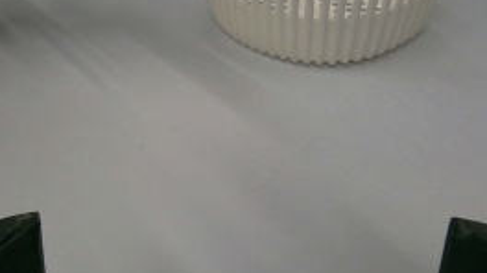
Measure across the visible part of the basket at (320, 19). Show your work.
Actual span: about 12.3 cm
Edges: (216, 19), (427, 19)
Span in the image = 427 - 216 = 211 px
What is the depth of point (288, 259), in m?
0.168
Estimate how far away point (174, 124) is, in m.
0.227
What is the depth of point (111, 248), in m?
0.185
